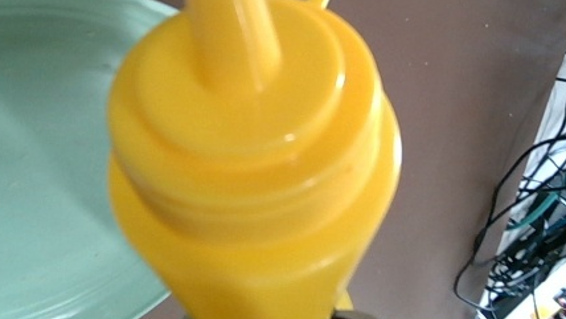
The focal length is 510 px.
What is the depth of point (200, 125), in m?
0.066
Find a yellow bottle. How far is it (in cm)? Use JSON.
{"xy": [255, 160], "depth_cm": 6.4}
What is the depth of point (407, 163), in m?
0.440
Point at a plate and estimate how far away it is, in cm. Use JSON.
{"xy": [17, 264], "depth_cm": 22.6}
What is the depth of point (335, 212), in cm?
6.8
